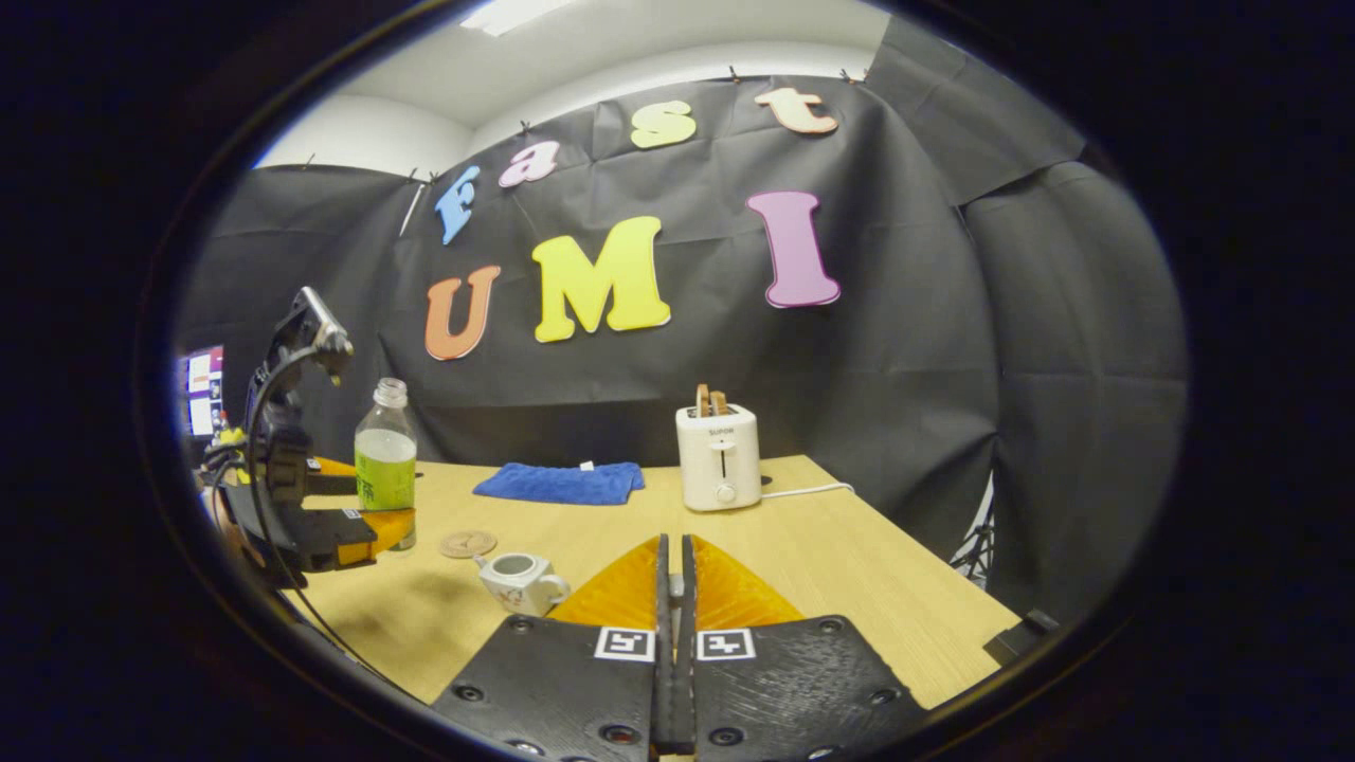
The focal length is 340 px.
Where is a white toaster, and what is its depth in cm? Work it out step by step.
Position in the image: (717, 437)
Edges: (680, 460), (758, 453)
Span in pixels = √((758 − 680)² + (460 − 453)²) = 78 px
Actual span ≈ 11.9 cm
Depth = focal length × actual span ÷ span in pixels = 340 × 11.9 ÷ 78 = 51.9 cm
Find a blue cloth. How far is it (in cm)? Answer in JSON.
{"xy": [524, 483], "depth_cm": 63.1}
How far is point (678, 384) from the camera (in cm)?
72.2
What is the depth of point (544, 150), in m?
0.800
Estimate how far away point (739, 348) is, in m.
0.687
